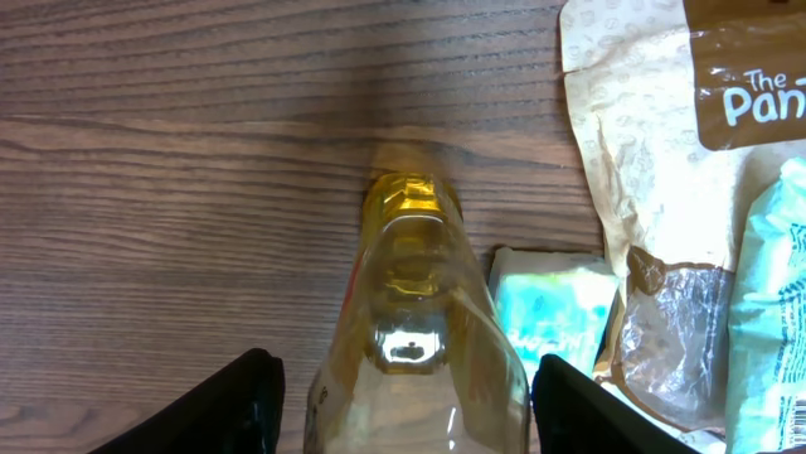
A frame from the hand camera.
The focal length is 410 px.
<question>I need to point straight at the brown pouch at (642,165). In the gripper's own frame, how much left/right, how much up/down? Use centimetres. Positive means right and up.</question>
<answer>(9.2, 2.5)</answer>
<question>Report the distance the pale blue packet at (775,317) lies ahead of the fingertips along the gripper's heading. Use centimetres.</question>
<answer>4.9</answer>
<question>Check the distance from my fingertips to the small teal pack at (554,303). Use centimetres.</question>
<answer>10.2</answer>
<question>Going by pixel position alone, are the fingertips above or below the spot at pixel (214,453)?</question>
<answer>above</answer>
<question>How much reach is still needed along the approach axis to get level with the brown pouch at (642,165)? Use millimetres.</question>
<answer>80</answer>
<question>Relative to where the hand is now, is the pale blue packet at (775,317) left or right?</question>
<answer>right</answer>
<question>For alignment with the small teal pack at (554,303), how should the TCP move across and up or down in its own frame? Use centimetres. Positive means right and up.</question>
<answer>(6.5, -3.3)</answer>
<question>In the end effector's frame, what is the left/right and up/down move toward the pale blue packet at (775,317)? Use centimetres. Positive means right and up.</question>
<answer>(13.8, -2.3)</answer>
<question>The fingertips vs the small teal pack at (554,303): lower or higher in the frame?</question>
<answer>lower</answer>
